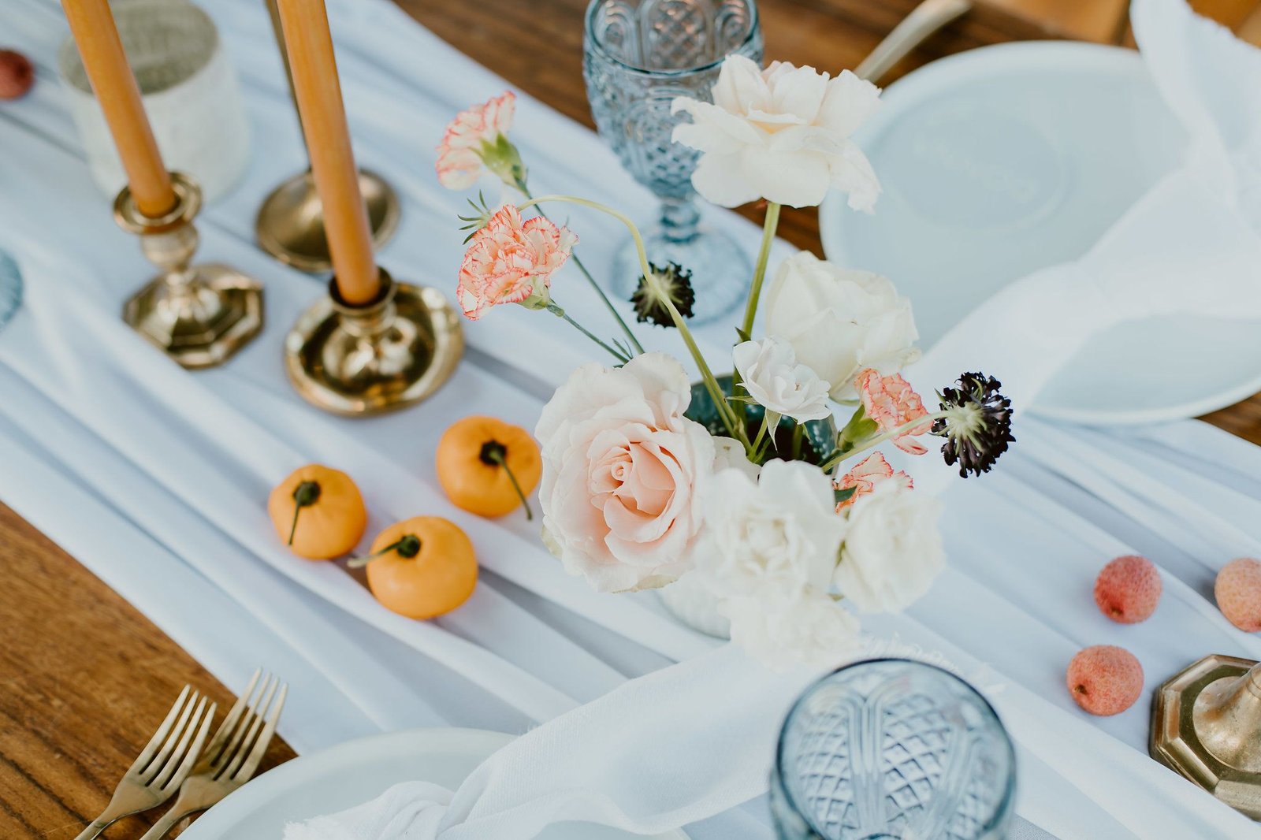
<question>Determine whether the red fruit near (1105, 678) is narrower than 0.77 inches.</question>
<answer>no</answer>
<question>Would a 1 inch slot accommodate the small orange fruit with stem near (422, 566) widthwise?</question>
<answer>no</answer>
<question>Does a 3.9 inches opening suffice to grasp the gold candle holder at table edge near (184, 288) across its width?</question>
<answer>yes</answer>
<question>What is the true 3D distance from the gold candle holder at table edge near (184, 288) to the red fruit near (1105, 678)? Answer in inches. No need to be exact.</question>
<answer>20 inches</answer>
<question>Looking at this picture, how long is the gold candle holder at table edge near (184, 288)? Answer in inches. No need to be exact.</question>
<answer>4 inches</answer>
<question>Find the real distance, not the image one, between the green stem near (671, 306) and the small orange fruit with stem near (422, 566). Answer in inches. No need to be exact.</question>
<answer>8 inches</answer>
